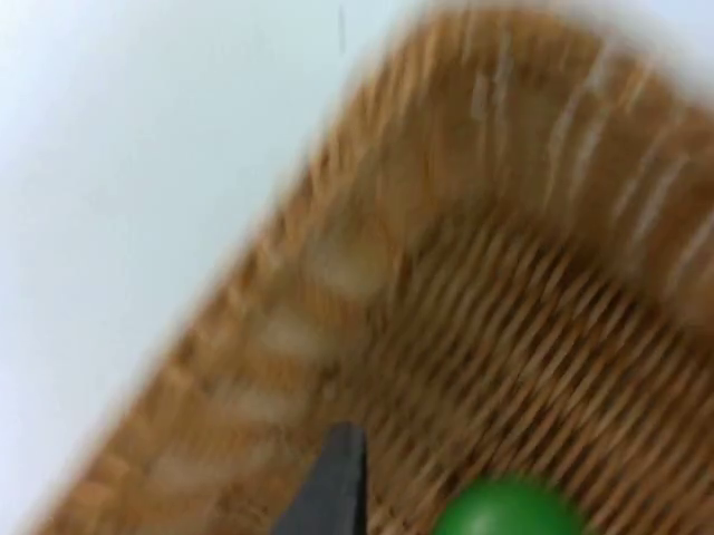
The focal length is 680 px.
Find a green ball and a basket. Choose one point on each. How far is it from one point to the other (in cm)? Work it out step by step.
Green ball: pixel (509, 506), depth ≈ 21.7 cm
Basket: pixel (476, 284), depth ≈ 23.3 cm
Gap across the image ≈ 7.1 cm
Depth gap = 23.3 − 21.7 = 1.6 cm
Total distance = √(gap across the image² + depth gap²) = √(7.1² + 1.6²) = 7.3 cm
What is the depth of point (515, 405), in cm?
22.5
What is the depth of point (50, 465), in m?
0.241
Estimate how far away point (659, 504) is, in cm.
21.7
